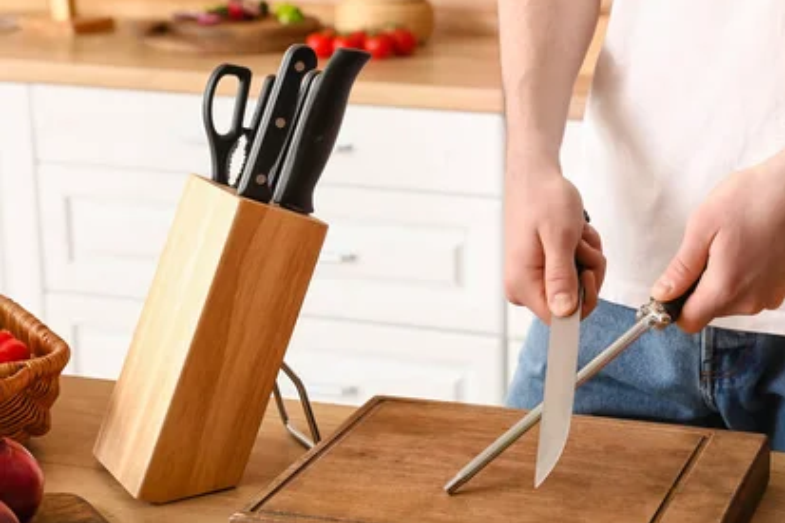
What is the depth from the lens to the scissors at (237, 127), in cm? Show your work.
Edges: (248, 68), (212, 180)
Physical size across the line of sight ≈ 8.5 cm
Size in pixels = sqrt((248 - 212)^2 + (180 - 68)^2) = 118 px
Focal length ≈ 1490 px
Depth = focal length * physical size / size in pixels = 1490 * 8.5 / 118 = 107.3 cm
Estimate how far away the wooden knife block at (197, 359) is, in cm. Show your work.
Edges: (255, 201), (148, 503)
Physical size across the line of sight ≈ 22.6 cm
Size in pixels = sqrt((255 - 148)^2 + (503 - 201)^2) = 320 px
Depth = focal length * physical size / size in pixels = 1490 * 22.6 / 320 = 105.2 cm
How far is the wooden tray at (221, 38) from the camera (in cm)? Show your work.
Edges: (142, 31), (318, 29)
Physical size across the line of sight ≈ 31.8 cm
Size in pixels = sqrt((318 - 142)^2 + (31 - 29)^2) = 176 px
Depth = focal length * physical size / size in pixels = 1490 * 31.8 / 176 = 269.2 cm
